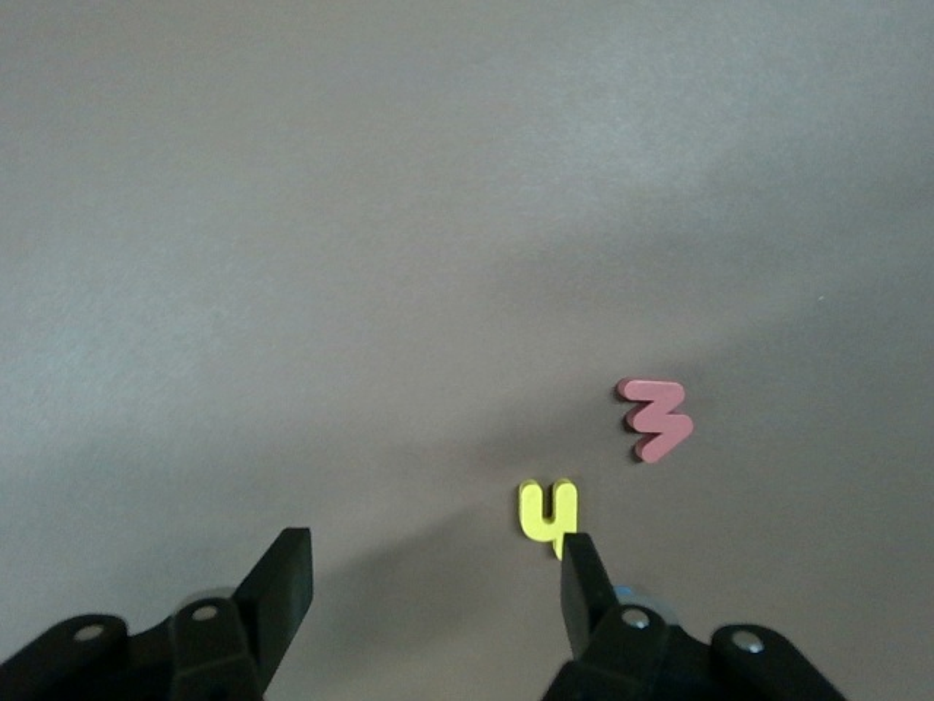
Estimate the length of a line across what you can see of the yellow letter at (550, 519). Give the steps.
Actual size: about 2.4 cm
Opposite edges: (520, 519), (577, 519)
Apparent size = 577 - 520 = 57 px
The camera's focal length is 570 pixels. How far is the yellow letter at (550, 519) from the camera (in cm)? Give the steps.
Depth = focal length * actual size / apparent size = 570 * 2.4 / 57 = 24.0 cm
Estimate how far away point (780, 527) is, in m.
0.247
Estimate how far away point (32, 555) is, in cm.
22.8
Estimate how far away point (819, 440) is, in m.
0.243
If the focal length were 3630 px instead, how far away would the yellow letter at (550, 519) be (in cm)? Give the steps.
Depth = focal length * actual size / apparent size = 3630 * 2.4 / 57 = 152.8 cm
